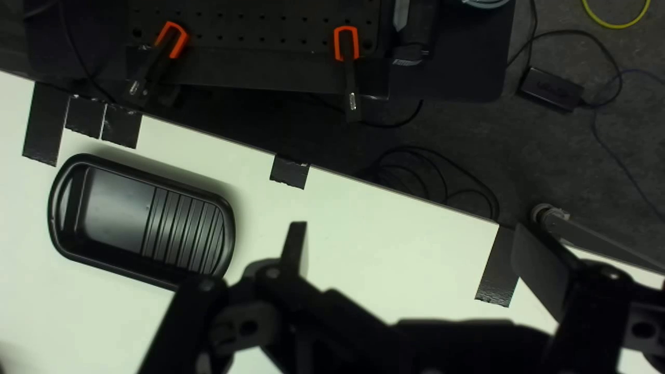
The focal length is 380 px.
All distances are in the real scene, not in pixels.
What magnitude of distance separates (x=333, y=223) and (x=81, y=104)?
0.381 m

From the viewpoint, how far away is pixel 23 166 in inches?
21.23

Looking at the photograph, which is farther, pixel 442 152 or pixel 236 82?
pixel 442 152

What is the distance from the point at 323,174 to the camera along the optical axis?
0.524 metres

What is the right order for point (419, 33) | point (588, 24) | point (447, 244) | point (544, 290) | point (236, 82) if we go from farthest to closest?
point (588, 24) > point (447, 244) > point (236, 82) > point (419, 33) > point (544, 290)

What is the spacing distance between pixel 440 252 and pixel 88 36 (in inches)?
22.18

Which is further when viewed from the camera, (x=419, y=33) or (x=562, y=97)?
(x=562, y=97)

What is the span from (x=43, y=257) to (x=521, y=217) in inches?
53.16

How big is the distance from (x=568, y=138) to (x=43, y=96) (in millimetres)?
1420

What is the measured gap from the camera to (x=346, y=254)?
1.789ft

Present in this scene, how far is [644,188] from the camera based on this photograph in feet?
4.316

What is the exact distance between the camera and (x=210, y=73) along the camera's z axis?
504 mm

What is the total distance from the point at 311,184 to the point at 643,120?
1.316 m

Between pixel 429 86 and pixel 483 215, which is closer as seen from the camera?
pixel 429 86

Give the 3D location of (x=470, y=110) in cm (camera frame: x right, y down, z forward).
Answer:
(46.4, -26.6, 129.6)

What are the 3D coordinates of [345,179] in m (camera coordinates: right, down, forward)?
(0.016, -0.012, 0.524)

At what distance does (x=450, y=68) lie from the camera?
1.615 ft

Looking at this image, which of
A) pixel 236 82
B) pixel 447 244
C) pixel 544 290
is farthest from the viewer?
pixel 447 244

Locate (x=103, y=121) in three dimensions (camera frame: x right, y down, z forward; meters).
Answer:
(-0.317, -0.093, 0.523)

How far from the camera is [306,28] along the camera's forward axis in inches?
19.13

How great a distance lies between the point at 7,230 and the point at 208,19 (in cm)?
42.6

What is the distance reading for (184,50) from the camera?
1.646 feet

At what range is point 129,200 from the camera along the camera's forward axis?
540 mm
